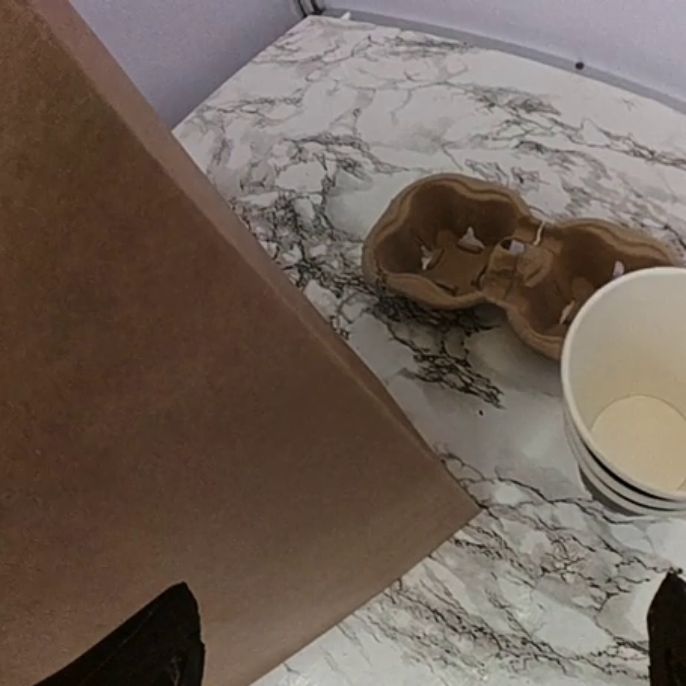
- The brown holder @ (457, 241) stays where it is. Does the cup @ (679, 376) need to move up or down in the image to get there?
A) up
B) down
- A)
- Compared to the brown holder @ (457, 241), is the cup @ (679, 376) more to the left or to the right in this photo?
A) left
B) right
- B)
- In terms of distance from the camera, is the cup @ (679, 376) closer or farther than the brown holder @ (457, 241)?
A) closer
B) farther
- A)
